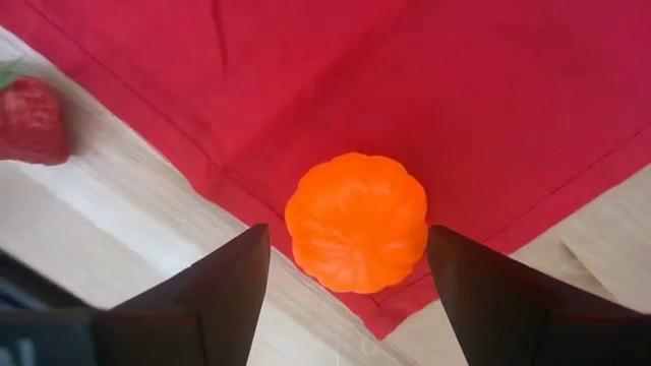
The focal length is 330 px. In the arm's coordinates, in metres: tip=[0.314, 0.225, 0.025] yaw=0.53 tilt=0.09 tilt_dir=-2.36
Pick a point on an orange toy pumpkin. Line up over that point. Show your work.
Orange toy pumpkin: at (356, 208)
Spot straight below the gripper: (356, 237)
Offset right in the image ≈ 0.000 m
Offset up in the image ≈ 0.009 m
Image right, in the arm's axes = (cos(yaw), sin(yaw)) = (cos(0.53), sin(0.53)) = (0.863, 0.506)
Image up, in the arm's axes = (-sin(yaw), cos(yaw)) = (-0.506, 0.863)
Move = offset right * image right + offset up * image up = 0.000 * (0.863, 0.506) + 0.009 * (-0.506, 0.863) = (-0.005, 0.008) m
Target = tip + move = (0.314, 0.225) + (-0.005, 0.008) = (0.309, 0.233) m
Length of the move = sqrt((-0.005)^2 + 0.008^2) = 0.009 m
Lined up already (within 0.02 m)? 0.009 < 0.02, so yes
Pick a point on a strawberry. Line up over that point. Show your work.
Strawberry: at (33, 133)
Spot straight below the gripper: (356, 237)
Offset right in the image ≈ -0.115 m
Offset up in the image ≈ 0.031 m
Image right, in the arm's axes = (cos(yaw), sin(yaw)) = (cos(0.53), sin(0.53)) = (0.863, 0.506)
Image up, in the arm's axes = (-sin(yaw), cos(yaw)) = (-0.506, 0.863)
Move = offset right * image right + offset up * image up = -0.115 * (0.863, 0.506) + 0.031 * (-0.506, 0.863) = (-0.115, -0.031) m
Target = tip + move = (0.314, 0.225) + (-0.115, -0.031) = (0.199, 0.194) m
Length of the move = sqrt((-0.115)^2 + (-0.031)^2) = 0.119 m
Lined up already (within 0.02 m)? 0.119 >= 0.02, so no
